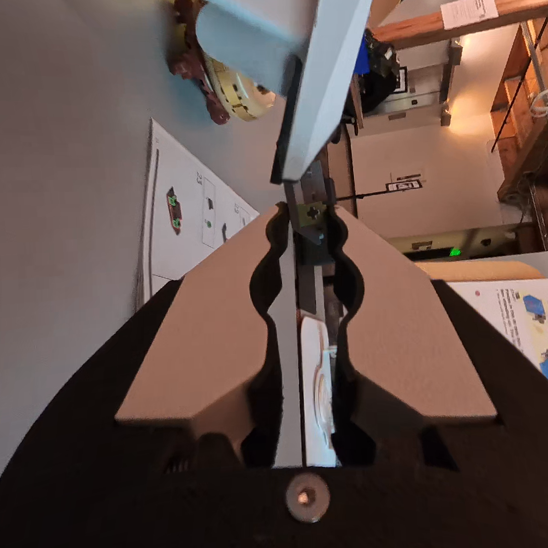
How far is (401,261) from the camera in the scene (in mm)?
99

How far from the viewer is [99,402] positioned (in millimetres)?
73

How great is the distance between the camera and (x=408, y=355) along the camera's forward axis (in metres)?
0.074

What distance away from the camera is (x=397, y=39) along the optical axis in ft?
10.031

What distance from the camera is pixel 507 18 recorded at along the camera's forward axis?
2.787 m

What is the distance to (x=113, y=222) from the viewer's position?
20.2 cm

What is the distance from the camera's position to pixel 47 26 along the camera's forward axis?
6.78 inches

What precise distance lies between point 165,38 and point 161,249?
15.5 centimetres

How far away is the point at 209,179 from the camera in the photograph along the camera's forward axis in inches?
12.03

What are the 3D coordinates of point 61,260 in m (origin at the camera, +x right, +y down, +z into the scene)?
(-0.090, -0.008, 0.173)

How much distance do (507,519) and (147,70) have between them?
0.275 meters

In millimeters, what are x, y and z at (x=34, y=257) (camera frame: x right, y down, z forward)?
(-94, -9, 162)

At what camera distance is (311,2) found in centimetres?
10.2

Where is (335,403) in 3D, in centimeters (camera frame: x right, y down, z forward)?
(10.4, 19.9, 60.1)
